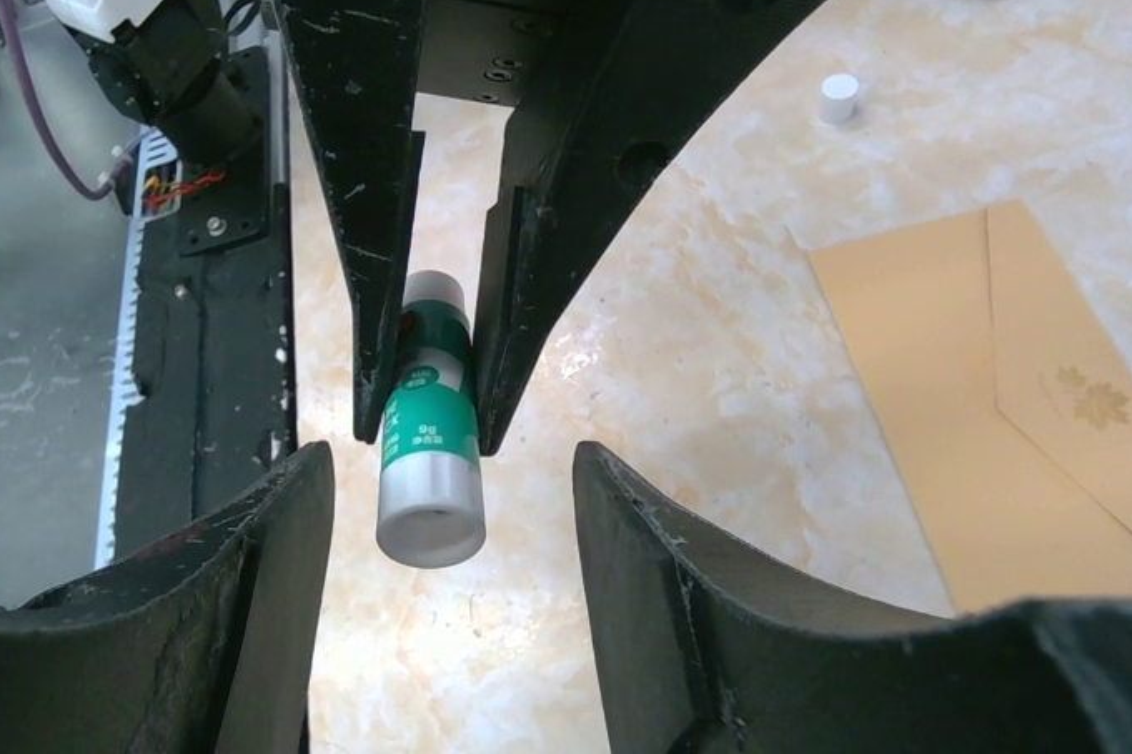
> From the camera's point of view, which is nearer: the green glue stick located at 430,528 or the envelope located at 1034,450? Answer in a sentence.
From the camera's viewpoint, the closer of the green glue stick located at 430,528 and the envelope located at 1034,450 is the green glue stick.
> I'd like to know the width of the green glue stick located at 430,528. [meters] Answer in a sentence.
Side to side, the width of the green glue stick located at 430,528 is about 0.018 meters.
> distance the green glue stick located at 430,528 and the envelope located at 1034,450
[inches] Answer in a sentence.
The segment joining the green glue stick located at 430,528 and the envelope located at 1034,450 has a length of 13.1 inches.
